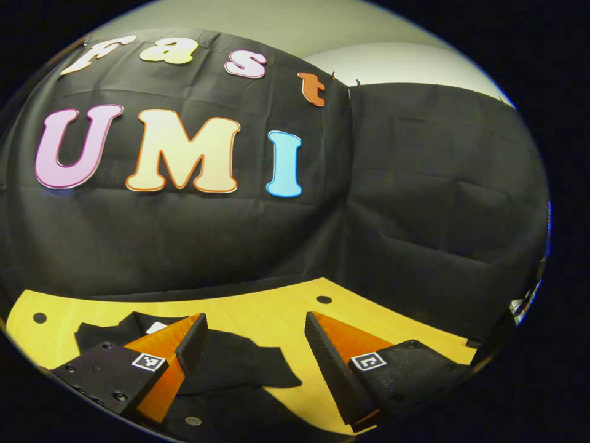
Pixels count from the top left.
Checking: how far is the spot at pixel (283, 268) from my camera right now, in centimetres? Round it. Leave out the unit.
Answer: 74
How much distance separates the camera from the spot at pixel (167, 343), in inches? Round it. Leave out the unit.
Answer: 3
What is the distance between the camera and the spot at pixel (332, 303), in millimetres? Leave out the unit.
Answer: 538
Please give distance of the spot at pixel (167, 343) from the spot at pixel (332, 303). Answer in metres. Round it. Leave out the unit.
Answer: 0.54
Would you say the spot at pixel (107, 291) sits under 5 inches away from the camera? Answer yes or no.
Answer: no
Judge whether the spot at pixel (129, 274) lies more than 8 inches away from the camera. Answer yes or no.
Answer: yes
